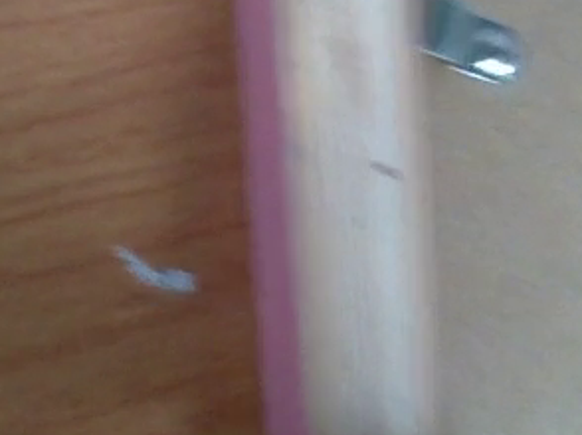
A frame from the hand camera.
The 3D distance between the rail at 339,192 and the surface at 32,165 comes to 37mm.
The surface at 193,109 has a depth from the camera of 99mm.
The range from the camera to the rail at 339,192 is 97mm.
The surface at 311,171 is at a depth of 95mm.
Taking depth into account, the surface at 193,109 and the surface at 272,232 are 18mm apart.
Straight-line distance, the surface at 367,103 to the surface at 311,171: 12mm.
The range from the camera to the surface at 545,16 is 112mm.
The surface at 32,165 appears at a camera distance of 94mm.
